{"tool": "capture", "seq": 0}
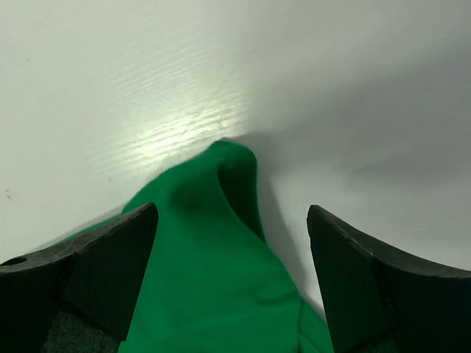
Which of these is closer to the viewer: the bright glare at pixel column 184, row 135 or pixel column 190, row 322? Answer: the bright glare at pixel column 184, row 135
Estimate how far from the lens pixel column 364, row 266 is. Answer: 8 cm
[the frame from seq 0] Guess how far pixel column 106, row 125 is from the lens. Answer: 20 cm
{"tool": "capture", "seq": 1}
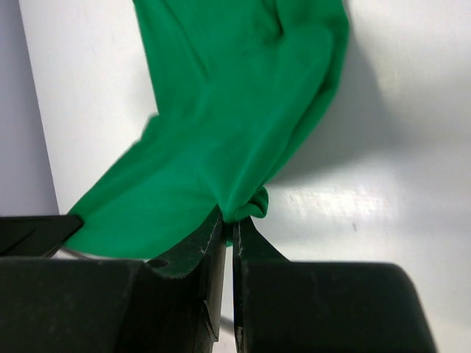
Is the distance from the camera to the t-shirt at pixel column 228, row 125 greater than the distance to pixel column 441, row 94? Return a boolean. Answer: true
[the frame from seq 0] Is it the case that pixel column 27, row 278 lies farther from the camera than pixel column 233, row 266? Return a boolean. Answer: false
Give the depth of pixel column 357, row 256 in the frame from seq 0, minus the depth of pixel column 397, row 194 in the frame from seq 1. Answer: -13 cm
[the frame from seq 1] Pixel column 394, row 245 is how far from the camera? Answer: 22 cm
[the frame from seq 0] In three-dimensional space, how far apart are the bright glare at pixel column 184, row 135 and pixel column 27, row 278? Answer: 13 cm
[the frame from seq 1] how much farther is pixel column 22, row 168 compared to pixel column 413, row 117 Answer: 47 cm
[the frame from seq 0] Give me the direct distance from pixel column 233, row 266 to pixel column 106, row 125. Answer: 13 cm
